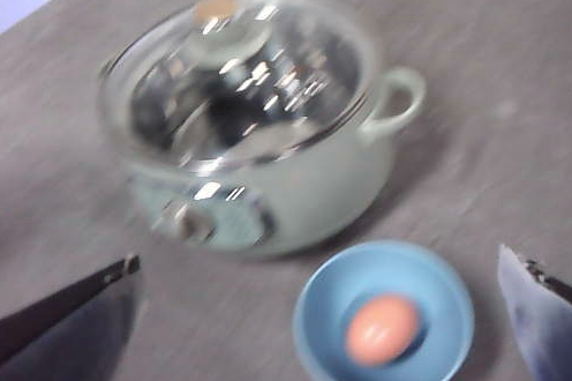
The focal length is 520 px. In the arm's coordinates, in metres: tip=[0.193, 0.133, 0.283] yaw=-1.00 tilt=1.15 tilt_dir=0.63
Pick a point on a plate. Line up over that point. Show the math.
Plate: at (330, 350)
Spot straight below the gripper: below the picture
Error right in the picture ~ -0.026 m
Error up in the picture ~ 0.096 m
Picture right, in the arm's axes = (cos(yaw), sin(yaw)) = (cos(-1.00), sin(-1.00)) = (0.540, -0.841)
Picture up, in the arm's axes = (-sin(yaw), cos(yaw)) = (0.841, 0.540)
Move = error right * picture right + error up * picture up = -0.026 * (0.540, -0.841) + 0.096 * (0.841, 0.540) = (0.067, 0.074) m
Goal = tip + move = (0.193, 0.133) + (0.067, 0.074) = (0.260, 0.207) m
Distance to move = sqrt(0.067**2 + 0.074**2) = 0.100 m
Lined up before moving (within 0.02 m)? 0.100 >= 0.02, so no
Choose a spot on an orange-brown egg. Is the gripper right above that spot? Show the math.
Orange-brown egg: at (382, 330)
Spot straight below the gripper: below the picture
Error right in the picture ~ 0.013 m
Error up in the picture ~ 0.102 m
Picture right, in the arm's axes = (cos(yaw), sin(yaw)) = (cos(-1.00), sin(-1.00)) = (0.540, -0.841)
Picture up, in the arm's axes = (-sin(yaw), cos(yaw)) = (0.841, 0.540)
Move = error right * picture right + error up * picture up = 0.013 * (0.540, -0.841) + 0.102 * (0.841, 0.540) = (0.093, 0.044) m
Goal = tip + move = (0.193, 0.133) + (0.093, 0.044) = (0.286, 0.177) m
Distance to move = sqrt(0.093**2 + 0.044**2) = 0.103 m
Lined up (within 0.02 m)? 0.103 >= 0.02, so no
